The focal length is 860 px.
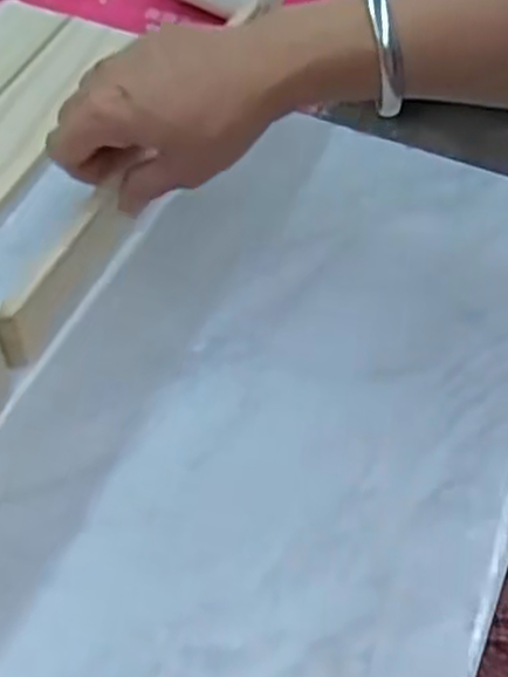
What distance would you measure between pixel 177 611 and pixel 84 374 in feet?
0.430

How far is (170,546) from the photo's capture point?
42.9 cm

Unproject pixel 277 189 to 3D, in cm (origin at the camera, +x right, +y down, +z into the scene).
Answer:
(1.5, -9.3, 52.9)

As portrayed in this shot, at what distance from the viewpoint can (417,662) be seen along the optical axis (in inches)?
15.61

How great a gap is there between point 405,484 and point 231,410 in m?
0.098

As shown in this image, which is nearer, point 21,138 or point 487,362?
point 487,362

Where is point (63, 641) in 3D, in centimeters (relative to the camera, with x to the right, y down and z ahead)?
(-8.5, 13.4, 40.9)

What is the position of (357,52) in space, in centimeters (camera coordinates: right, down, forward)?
(4.6, -12.8, 37.2)

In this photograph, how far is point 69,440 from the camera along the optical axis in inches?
17.83

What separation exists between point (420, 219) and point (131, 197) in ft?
0.595

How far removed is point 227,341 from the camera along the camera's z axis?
0.485m

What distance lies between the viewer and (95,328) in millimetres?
476

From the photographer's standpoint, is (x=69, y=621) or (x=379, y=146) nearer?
(x=69, y=621)

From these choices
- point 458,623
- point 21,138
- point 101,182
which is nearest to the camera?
point 458,623

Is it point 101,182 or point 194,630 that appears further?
point 101,182

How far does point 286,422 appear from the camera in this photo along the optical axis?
0.464 m

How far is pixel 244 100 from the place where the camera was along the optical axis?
399mm

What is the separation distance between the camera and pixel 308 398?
47.1 centimetres

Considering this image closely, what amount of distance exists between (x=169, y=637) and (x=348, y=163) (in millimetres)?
299

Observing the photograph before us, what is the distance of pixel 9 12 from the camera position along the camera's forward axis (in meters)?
0.639

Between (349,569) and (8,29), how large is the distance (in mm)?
460

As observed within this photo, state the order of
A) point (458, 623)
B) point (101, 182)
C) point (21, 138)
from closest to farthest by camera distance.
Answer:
point (458, 623) → point (101, 182) → point (21, 138)

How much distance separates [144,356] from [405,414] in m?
0.144
